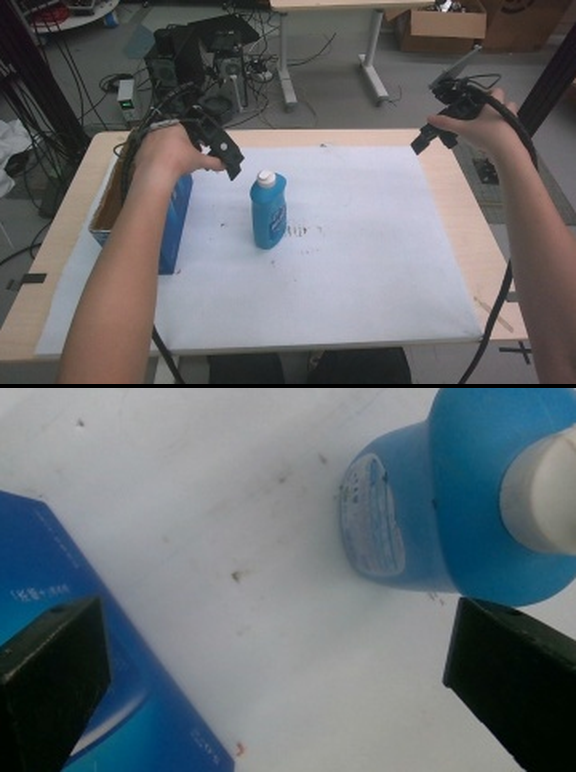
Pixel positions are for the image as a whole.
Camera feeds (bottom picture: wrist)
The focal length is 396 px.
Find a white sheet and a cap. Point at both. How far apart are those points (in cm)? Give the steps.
White sheet: at (217, 500), depth ≈ 28.3 cm
Cap: at (566, 492), depth ≈ 9.3 cm
Offset across the image ≈ 10.4 cm
Depth offset = 28.3 - 9.3 = 19.0 cm
Straight-line distance = √(offset across the image² + depth offset²) = √(10.4² + 19.0²) = 21.7 cm
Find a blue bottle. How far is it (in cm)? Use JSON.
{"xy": [442, 511], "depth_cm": 12.8}
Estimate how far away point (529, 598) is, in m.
0.12
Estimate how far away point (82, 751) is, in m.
0.16
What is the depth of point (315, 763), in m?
0.31
